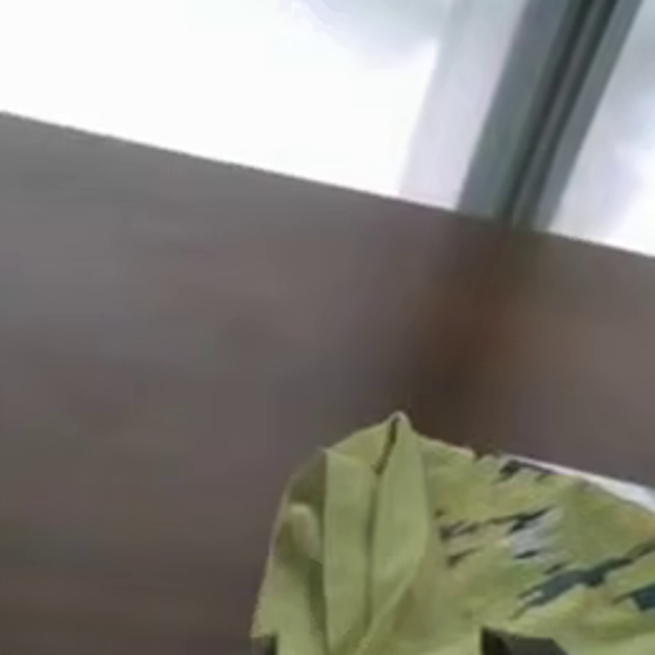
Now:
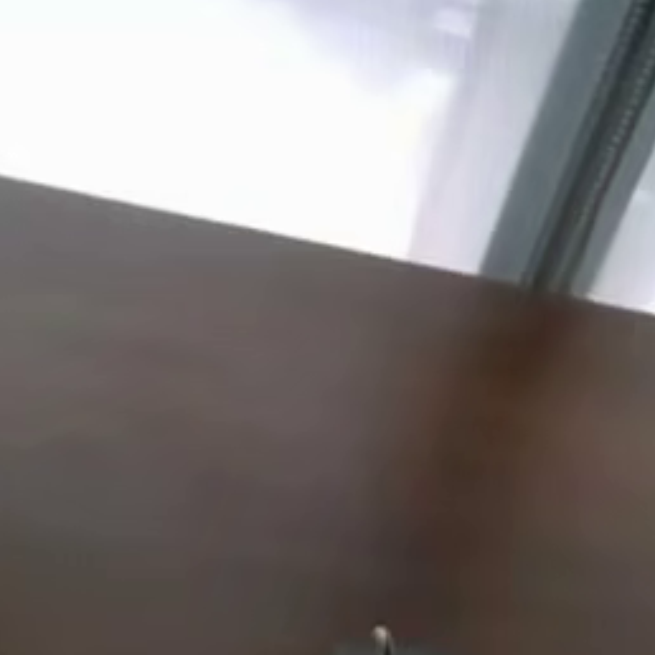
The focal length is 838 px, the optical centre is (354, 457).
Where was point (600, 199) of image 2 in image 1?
[558, 149]
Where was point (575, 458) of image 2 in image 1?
[511, 332]
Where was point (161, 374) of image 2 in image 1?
[206, 266]
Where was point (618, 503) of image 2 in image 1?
[541, 362]
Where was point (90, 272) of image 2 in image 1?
[148, 196]
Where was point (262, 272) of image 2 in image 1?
[278, 199]
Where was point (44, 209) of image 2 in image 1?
[109, 149]
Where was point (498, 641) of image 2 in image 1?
[444, 437]
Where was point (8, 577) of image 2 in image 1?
[114, 383]
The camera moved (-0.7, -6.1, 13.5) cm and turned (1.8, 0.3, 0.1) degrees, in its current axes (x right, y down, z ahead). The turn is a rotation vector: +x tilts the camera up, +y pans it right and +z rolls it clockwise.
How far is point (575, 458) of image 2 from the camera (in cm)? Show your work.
In image 1: (511, 332)
Lens distortion: small
Without the rotation = (511, 332) rotated by (-1.8, -0.3, -0.1) degrees = (506, 359)
Shift in y = 359 - 458 = -99 px
Pixels from centre = 359 - 457 = -98 px
Depth = (focal length · move down - pixels from centre · move ahead) / shift = (838 · (-6.1) - (-98) · 13.5) / (-99) = (-5111.8 - (-1323)) / (-99) = -3788.8 / (-99) = 38.3 cm
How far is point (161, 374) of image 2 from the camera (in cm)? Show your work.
In image 1: (206, 266)
Lens distortion: small
Without the rotation = (206, 266) rotated by (-1.8, -0.3, -0.1) degrees = (202, 294)
Shift in y = 294 - 374 = -80 px
Pixels from centre = 294 - 457 = -163 px
Depth = (focal length · move down - pixels from centre · move ahead) / shift = (838 · (-6.1) - (-163) · 13.5) / (-80) = (-5111.8 - (-2200.5)) / (-80) = -2911.3 / (-80) = 36.4 cm
